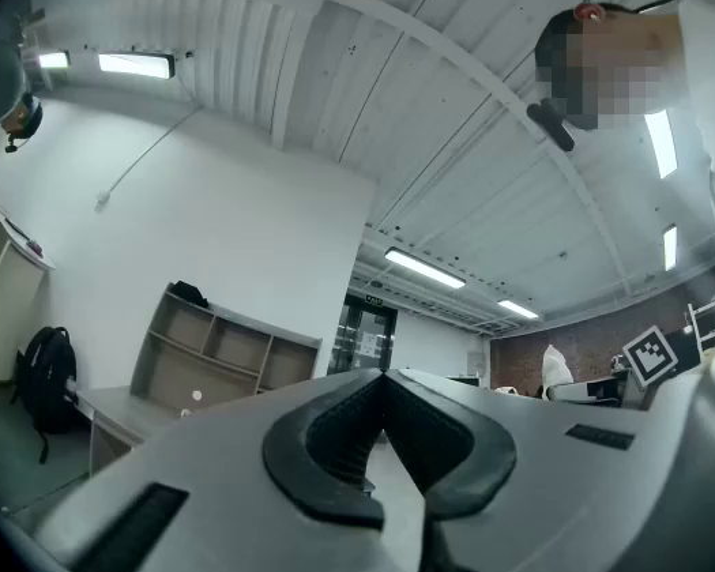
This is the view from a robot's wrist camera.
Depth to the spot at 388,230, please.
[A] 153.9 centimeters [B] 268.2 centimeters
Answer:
B
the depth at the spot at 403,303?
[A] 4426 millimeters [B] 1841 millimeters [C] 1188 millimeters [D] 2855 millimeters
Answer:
A
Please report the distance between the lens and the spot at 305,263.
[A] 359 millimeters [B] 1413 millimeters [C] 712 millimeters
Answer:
B
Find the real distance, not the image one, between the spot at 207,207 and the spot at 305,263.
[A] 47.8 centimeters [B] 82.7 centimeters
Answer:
B
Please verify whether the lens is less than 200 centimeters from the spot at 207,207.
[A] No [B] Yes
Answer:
B
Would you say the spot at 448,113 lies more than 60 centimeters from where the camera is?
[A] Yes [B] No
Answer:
A
